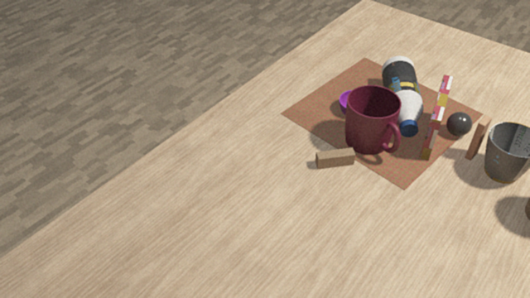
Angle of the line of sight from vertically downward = 46°
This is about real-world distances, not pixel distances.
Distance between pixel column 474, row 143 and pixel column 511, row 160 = 3 inches
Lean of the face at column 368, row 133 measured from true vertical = 3°
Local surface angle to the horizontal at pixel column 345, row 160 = 89°
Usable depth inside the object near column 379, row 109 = 3 inches
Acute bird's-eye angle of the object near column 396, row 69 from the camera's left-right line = 85°
